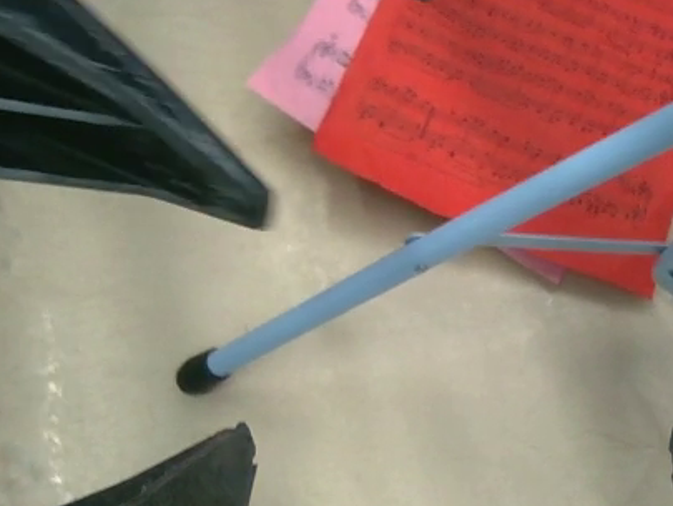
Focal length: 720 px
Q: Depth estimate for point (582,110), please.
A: 16.5 inches
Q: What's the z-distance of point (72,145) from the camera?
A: 6.8 inches
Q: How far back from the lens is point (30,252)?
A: 16.8 inches
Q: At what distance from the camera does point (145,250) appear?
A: 16.7 inches
